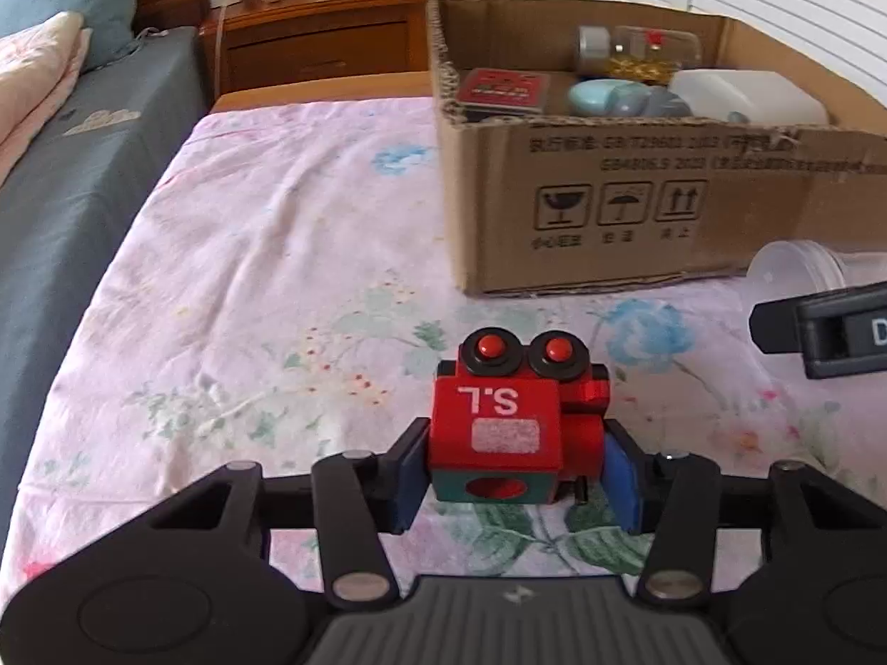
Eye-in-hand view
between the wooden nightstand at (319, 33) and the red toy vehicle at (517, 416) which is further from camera The wooden nightstand.
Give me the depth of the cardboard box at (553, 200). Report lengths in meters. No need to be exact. 0.19 m.
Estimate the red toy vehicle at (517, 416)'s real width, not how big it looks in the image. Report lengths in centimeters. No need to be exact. 5 cm.
